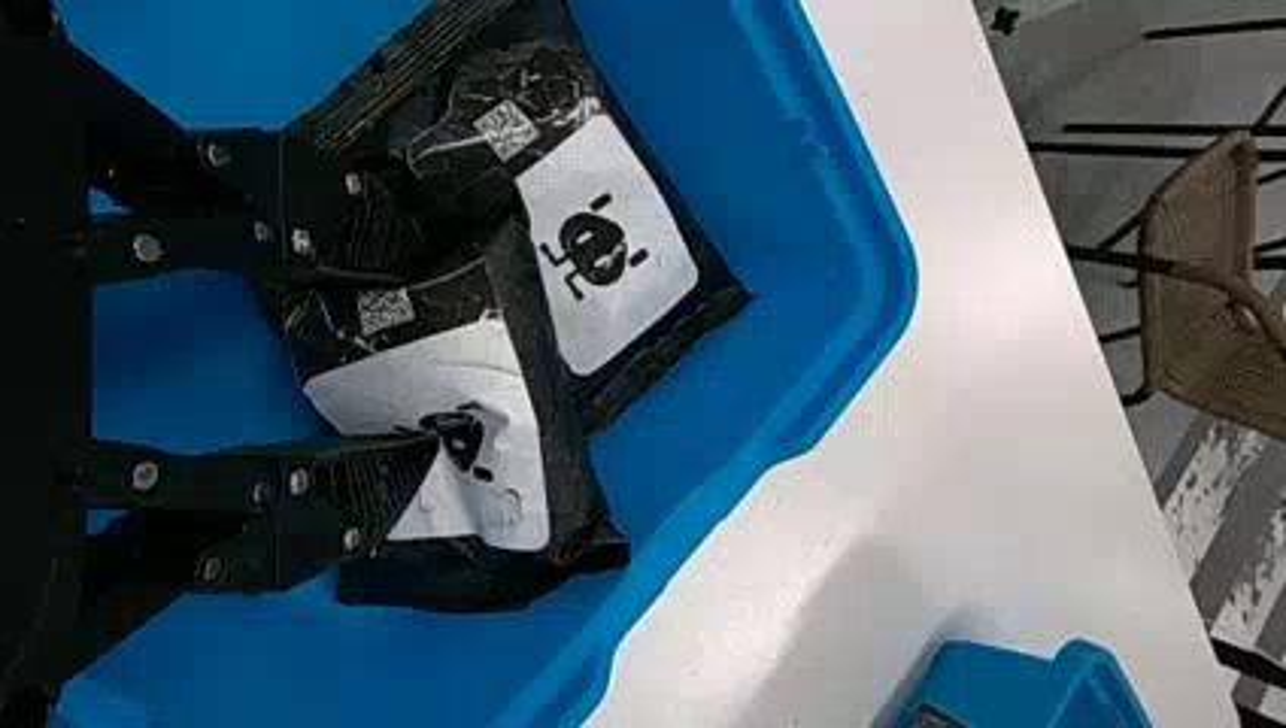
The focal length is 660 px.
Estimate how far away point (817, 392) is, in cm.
20.9
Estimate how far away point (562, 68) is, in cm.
19.8
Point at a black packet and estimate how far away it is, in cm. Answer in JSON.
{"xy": [432, 356], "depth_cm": 17.7}
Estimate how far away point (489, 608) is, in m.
0.191
